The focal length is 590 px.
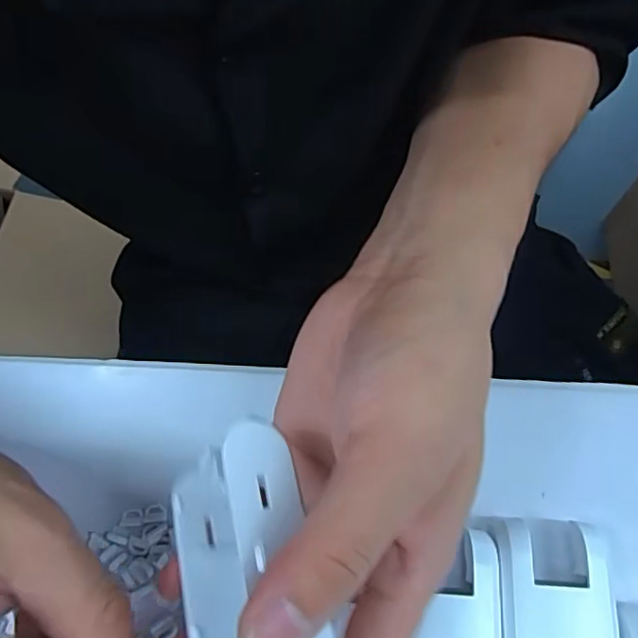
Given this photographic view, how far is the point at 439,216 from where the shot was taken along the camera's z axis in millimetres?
211

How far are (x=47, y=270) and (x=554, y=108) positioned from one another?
2.068 ft

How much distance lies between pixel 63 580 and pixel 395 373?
11.3cm

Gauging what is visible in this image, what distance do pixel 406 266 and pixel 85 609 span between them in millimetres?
141

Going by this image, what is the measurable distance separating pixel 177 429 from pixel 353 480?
15.2 cm

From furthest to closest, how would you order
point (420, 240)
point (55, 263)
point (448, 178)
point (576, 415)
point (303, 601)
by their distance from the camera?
point (55, 263), point (576, 415), point (448, 178), point (420, 240), point (303, 601)

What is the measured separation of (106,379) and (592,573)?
228 mm

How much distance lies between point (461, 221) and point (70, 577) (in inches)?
6.63

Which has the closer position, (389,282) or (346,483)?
(346,483)

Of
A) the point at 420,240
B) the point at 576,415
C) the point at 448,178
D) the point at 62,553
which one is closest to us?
the point at 62,553

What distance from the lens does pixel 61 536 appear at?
0.174 metres

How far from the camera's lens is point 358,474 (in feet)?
0.487

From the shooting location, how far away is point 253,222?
33.4cm

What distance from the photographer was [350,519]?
14.3 centimetres

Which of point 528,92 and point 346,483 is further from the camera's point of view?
point 528,92

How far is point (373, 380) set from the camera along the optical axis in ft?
0.520

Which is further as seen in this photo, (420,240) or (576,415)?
(576,415)

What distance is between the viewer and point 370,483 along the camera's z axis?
14.6 cm

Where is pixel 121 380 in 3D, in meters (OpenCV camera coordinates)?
(-0.097, 0.031, 0.285)

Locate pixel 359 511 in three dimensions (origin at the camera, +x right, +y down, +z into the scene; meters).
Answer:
(0.010, 0.048, 0.144)

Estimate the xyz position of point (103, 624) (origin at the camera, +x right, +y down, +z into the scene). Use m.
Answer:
(-0.062, 0.088, 0.165)

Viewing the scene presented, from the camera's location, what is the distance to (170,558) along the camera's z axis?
0.248 metres

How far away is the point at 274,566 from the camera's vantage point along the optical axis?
0.143 m
